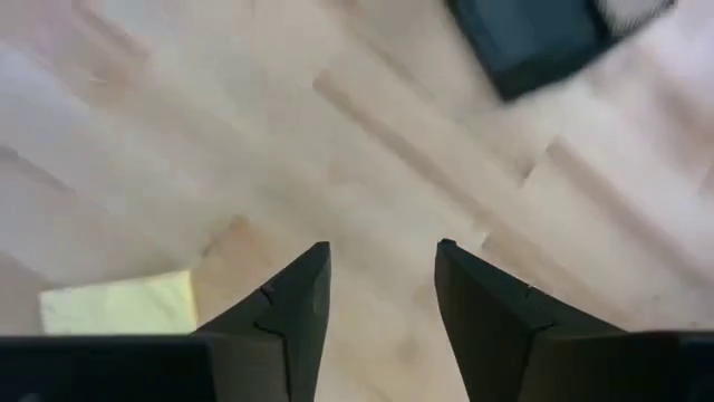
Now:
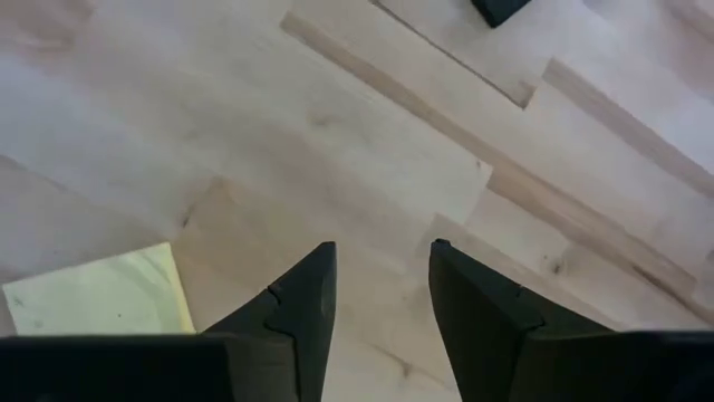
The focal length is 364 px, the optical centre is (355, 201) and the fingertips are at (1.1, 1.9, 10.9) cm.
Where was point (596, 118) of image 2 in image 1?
[590, 195]
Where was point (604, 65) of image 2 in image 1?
[603, 147]
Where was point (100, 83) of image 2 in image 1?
[148, 122]
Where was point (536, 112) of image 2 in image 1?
[534, 185]
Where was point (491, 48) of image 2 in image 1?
[500, 122]
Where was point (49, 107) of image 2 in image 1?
[100, 140]
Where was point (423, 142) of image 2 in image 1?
[429, 203]
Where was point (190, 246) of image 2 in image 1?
[209, 275]
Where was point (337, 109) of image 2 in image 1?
[356, 169]
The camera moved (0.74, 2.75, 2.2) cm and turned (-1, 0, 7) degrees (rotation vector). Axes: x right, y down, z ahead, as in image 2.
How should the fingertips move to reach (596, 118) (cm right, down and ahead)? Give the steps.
In image 1: (590, 195)
Lens distortion: small
With the camera's turn undone = (590, 195) rotated by (1, 0, -7) degrees = (587, 160)
Parallax in y = 160 - 118 = 42 px
Pixels from centre = 160 - 201 = -41 px
Depth = (focal length * move down - pixels from centre * move ahead) / parallax = (364 * 2.75 - (-41) * 2.2) / 42 = (1001 - (-90.2)) / 42 = 1091.2 / 42 = 26.0 cm
Right of the camera ~ 17.5 cm
Down from the camera ~ -6.0 cm
Offset = (right, down, depth) - fingertips = (17.5, -6.0, 26.0) - (1.1, 1.9, 10.9) = (16.4, -7.9, 15.1) cm
Between the fingers? no
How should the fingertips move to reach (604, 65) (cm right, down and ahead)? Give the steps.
In image 1: (603, 147)
Lens distortion: small
With the camera's turn undone = (603, 147) rotated by (1, 0, -7) degrees = (595, 111)
Parallax in y = 111 - 65 = 46 px
Pixels from centre = 111 - 201 = -90 px
Depth = (focal length * move down - pixels from centre * move ahead) / parallax = (364 * 2.75 - (-90) * 2.2) / 46 = (1001 - (-198)) / 46 = 1199 / 46 = 26.1 cm
Right of the camera ~ 18.1 cm
Down from the camera ~ -9.9 cm
Offset = (right, down, depth) - fingertips = (18.1, -9.9, 26.1) - (1.1, 1.9, 10.9) = (17.0, -11.8, 15.2) cm
Between the fingers? no
